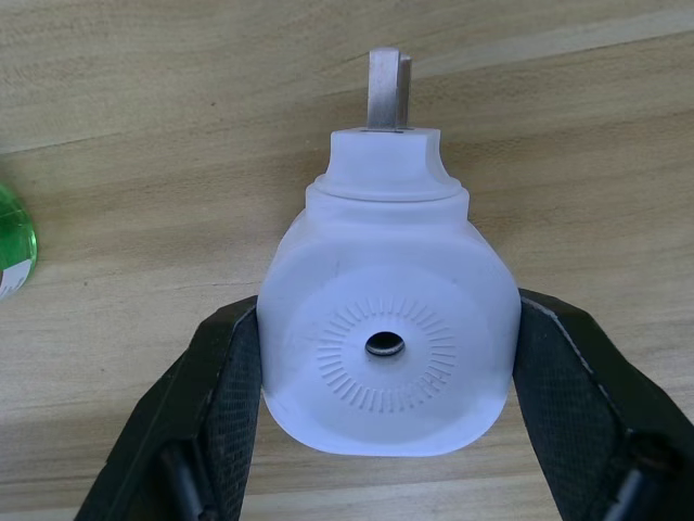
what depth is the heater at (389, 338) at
3.6 in
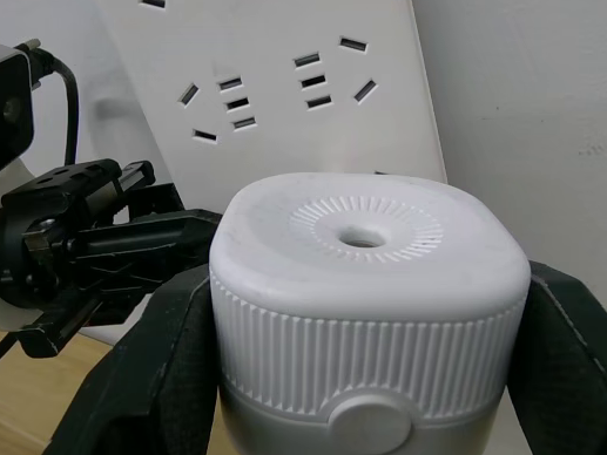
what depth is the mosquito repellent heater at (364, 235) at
3.7 in
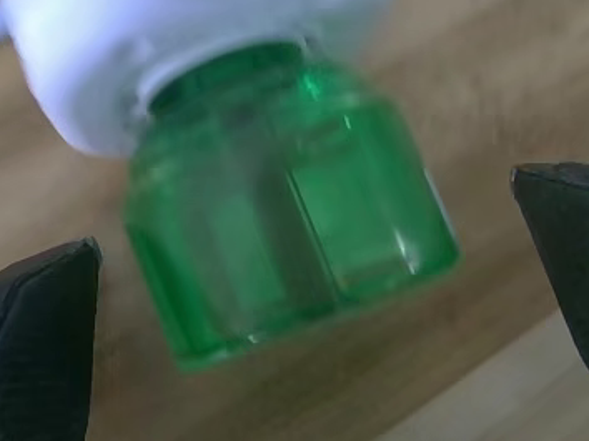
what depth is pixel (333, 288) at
3.3 in
